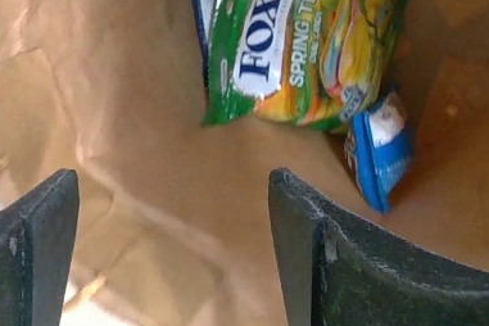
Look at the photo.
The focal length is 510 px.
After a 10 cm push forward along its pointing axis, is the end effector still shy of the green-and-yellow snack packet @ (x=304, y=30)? yep
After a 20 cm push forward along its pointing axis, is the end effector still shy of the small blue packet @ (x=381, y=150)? nope
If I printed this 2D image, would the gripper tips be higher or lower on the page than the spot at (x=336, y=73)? lower
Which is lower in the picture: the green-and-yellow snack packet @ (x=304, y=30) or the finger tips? the finger tips
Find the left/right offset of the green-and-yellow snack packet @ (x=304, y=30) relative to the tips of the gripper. 9 cm to the right
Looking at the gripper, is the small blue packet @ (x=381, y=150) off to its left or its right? right
